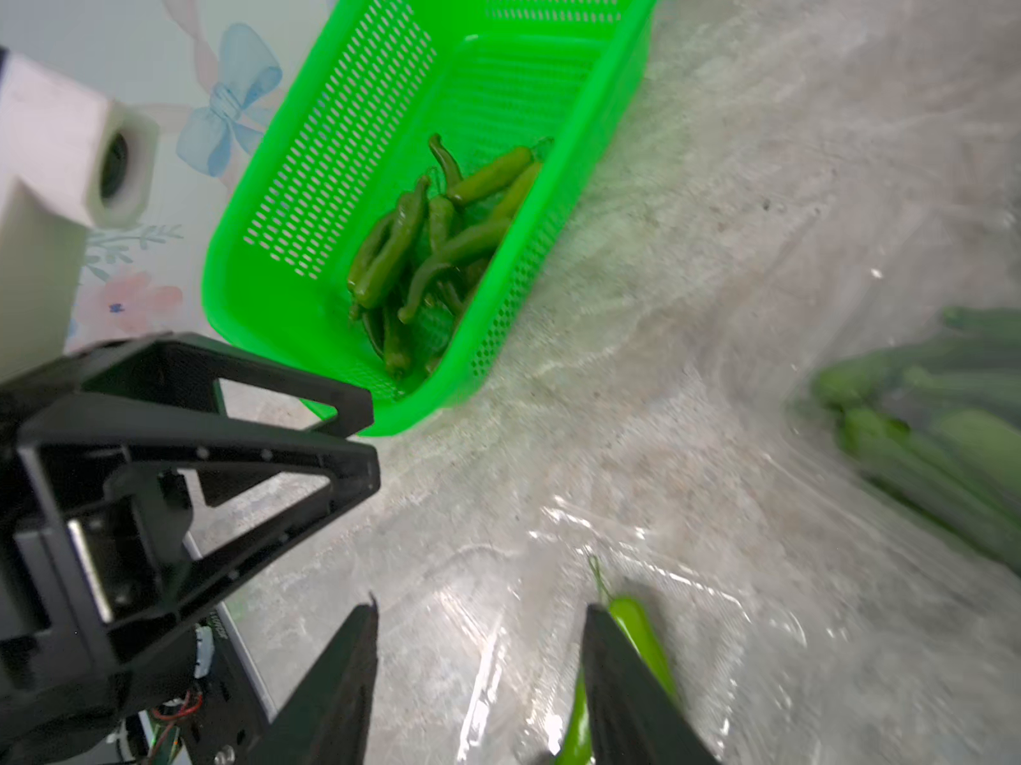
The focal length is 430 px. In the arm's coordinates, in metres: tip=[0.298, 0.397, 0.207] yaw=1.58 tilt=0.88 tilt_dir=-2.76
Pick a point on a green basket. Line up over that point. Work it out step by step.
Green basket: at (503, 75)
Going straight down, the gripper lands at: (614, 575)
Gap right in the picture ≈ -0.063 m
Gap up in the picture ≈ 0.392 m
Picture right, in the arm's axes = (cos(yaw), sin(yaw)) = (cos(1.58), sin(1.58)) = (-0.009, 1.000)
Picture up, in the arm's axes = (-sin(yaw), cos(yaw)) = (-1.000, -0.009)
Move = gap right · picture right + gap up · picture up = -0.063 · (-0.009, 1.000) + 0.392 · (-1.000, -0.009) = (-0.391, -0.067) m
New position = tip + move = (0.298, 0.397) + (-0.391, -0.067) = (-0.093, 0.330) m
Distance to move = √((-0.391)² + (-0.067)²) = 0.397 m
Already lined up (within 0.02 m)? 0.397 ≥ 0.02, so no
